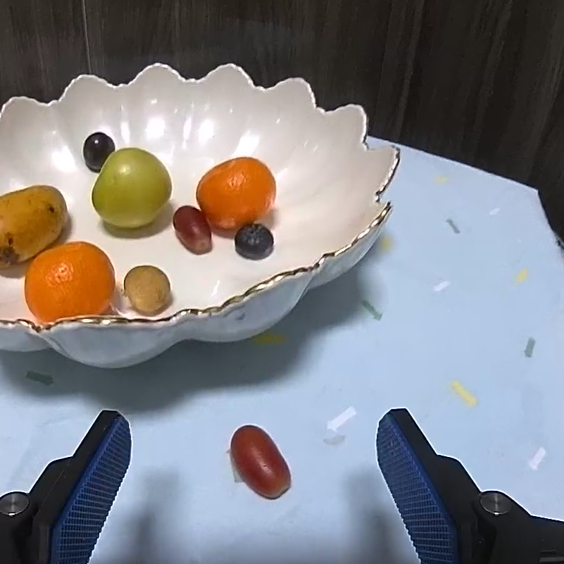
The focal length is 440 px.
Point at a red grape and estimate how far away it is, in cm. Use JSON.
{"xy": [261, 461], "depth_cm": 15.2}
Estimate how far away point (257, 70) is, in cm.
50.5
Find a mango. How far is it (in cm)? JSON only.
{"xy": [21, 225], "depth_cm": 21.1}
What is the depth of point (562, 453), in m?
0.155
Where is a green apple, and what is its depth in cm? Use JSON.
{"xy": [130, 186], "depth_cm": 23.1}
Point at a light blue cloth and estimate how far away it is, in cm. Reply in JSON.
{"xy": [458, 351], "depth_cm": 20.3}
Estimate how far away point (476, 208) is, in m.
0.302
